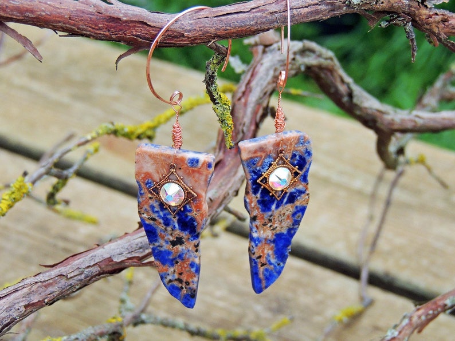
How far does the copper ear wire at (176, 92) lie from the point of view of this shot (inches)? Maybe 8.7 inches.
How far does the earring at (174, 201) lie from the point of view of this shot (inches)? Maybe 8.4 inches.
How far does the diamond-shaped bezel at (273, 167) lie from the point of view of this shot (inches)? Maybe 8.6 inches.
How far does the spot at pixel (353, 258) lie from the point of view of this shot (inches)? Maybe 12.9 inches.
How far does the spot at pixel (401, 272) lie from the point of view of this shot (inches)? Maybe 12.7 inches.
